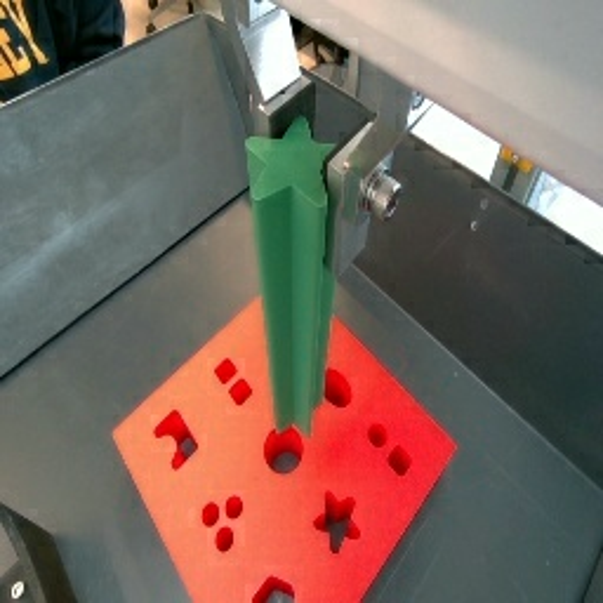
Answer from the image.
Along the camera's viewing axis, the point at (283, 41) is 12.2 cm out.
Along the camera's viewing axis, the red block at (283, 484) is 32.0 cm out.
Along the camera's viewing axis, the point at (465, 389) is 41.3 cm out.
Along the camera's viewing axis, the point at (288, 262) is 14.0 cm out.
